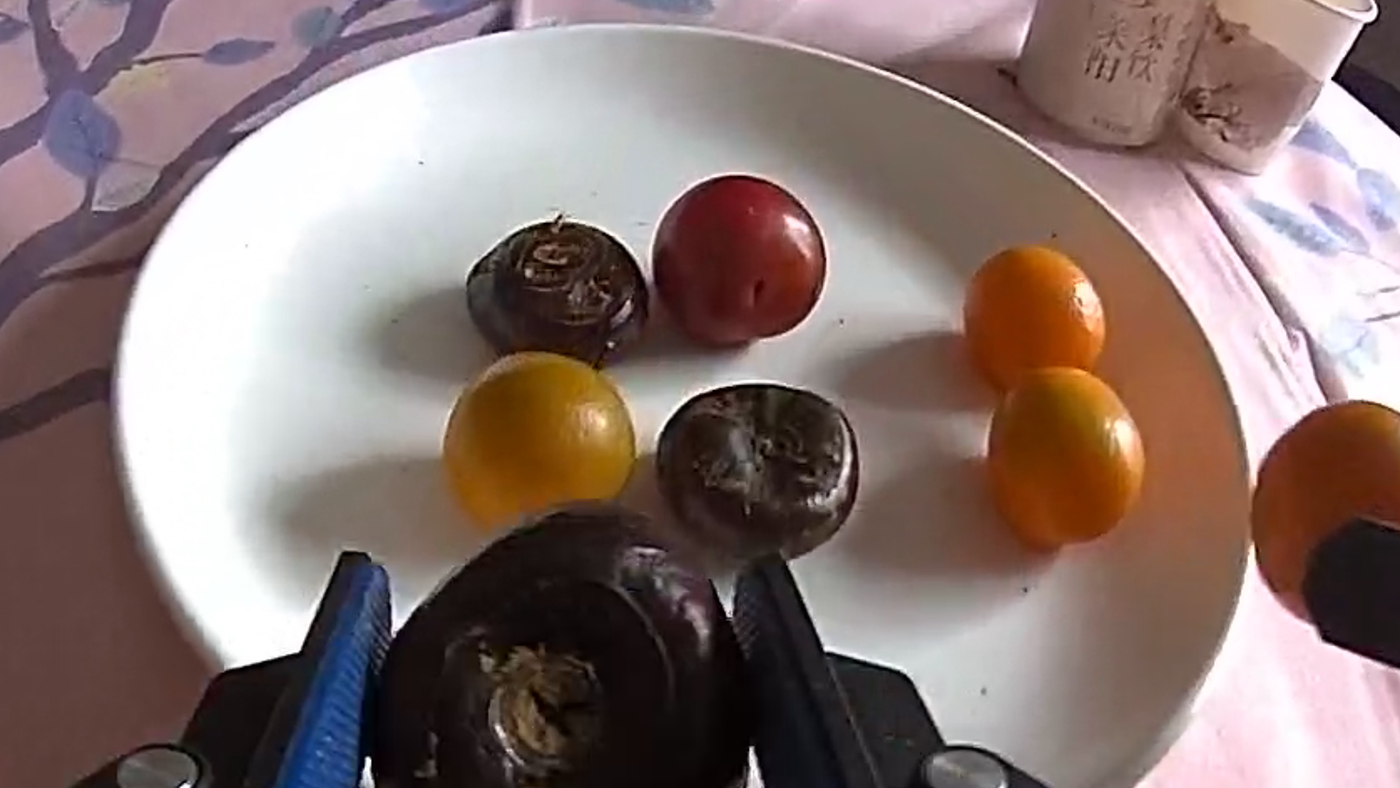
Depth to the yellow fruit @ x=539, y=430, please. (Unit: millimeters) That's 187mm.
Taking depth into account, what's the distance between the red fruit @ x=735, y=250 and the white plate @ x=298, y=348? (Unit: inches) Approximately 4.1in.
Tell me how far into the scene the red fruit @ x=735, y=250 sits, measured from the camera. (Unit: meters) About 0.231m.
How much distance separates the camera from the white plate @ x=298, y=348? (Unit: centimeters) It's about 23.6cm away.
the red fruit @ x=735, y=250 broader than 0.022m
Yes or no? Yes.
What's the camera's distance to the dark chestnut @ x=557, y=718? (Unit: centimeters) Close to 10.1cm.
